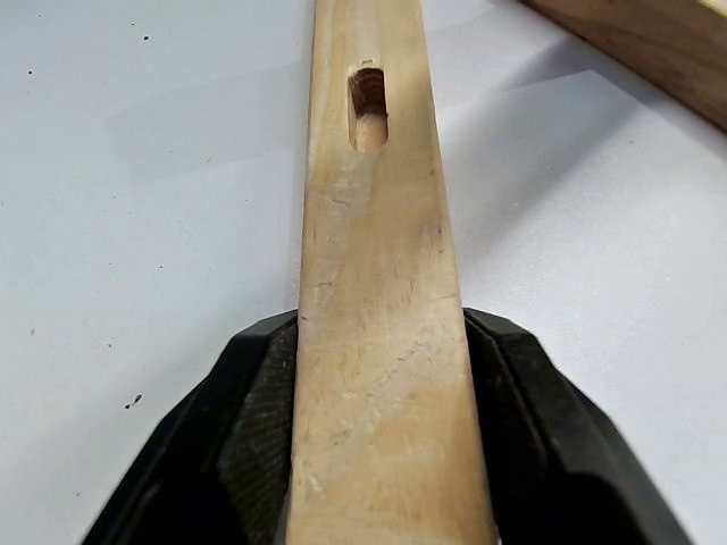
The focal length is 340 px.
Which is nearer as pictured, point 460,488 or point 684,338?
point 460,488

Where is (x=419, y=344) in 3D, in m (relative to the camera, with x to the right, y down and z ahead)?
(0.010, 0.011, 0.074)

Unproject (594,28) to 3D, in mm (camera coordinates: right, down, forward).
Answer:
(86, -104, 134)

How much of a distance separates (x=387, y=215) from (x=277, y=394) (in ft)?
0.165

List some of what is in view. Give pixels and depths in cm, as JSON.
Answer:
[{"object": "loose leg", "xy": [375, 285], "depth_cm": 8.0}]

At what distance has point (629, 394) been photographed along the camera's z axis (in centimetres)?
8.6

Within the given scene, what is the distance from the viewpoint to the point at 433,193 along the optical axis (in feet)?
0.291

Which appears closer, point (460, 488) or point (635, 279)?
point (460, 488)

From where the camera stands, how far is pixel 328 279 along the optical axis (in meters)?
0.083

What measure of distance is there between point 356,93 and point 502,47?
74mm

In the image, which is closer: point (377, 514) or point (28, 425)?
point (377, 514)

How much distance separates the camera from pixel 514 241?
105 mm

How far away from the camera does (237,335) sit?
7.3cm

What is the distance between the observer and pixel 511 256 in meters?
0.103

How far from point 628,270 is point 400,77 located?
0.088m

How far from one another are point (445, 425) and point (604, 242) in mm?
77

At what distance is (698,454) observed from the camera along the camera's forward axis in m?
0.080

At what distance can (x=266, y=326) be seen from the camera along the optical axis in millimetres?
78
